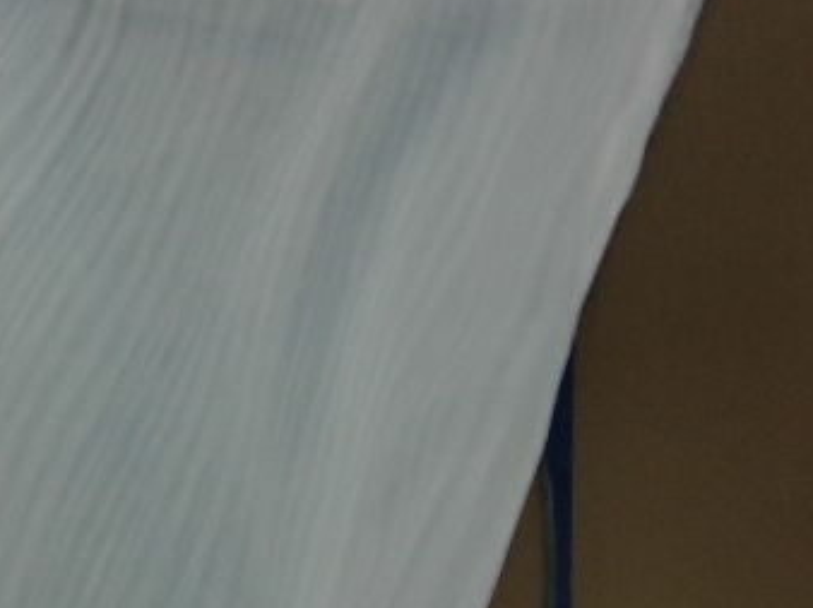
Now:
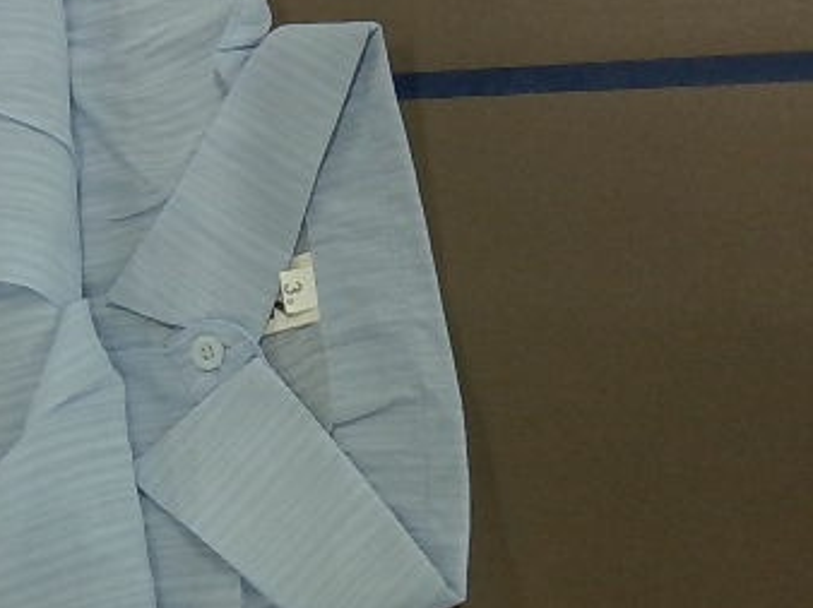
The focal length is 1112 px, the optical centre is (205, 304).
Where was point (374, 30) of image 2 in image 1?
out of view
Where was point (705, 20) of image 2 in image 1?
out of view
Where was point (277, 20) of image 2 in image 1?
out of view
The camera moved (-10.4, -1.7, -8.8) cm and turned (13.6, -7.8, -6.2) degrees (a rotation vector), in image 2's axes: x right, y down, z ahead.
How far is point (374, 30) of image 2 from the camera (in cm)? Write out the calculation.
Match in image 1: out of view, so can't triangulate
Estimated depth ≈ 39.2 cm
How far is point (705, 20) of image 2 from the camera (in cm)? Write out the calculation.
Match in image 1: out of view, so can't triangulate
Estimated depth ≈ 35.9 cm
